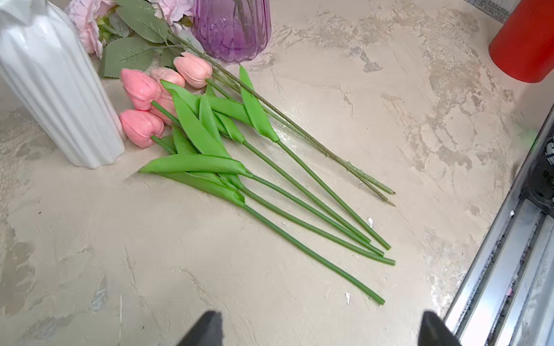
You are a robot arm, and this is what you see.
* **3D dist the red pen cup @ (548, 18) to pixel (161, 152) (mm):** 559
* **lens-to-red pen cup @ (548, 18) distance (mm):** 412
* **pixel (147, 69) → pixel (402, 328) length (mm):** 418
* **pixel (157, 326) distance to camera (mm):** 307
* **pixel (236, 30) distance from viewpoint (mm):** 422
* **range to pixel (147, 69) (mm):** 451
